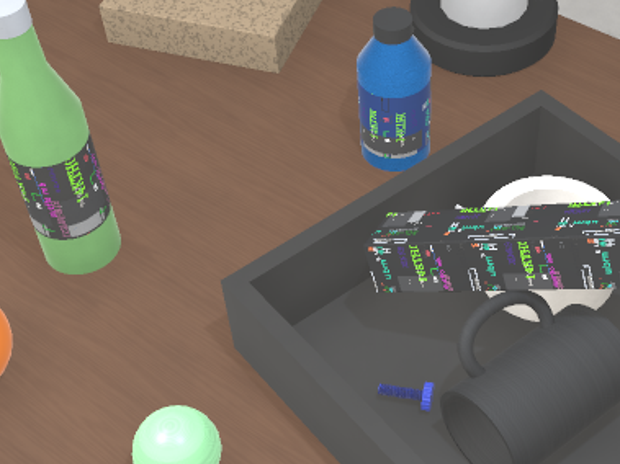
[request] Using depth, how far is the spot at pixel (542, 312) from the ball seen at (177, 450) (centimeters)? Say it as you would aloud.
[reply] twenty-five centimetres
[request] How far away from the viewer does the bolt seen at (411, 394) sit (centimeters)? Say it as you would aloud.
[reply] seventy-five centimetres
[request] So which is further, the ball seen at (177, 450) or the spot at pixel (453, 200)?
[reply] the spot at pixel (453, 200)
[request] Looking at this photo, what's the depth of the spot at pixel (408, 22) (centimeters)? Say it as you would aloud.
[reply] eighty-four centimetres
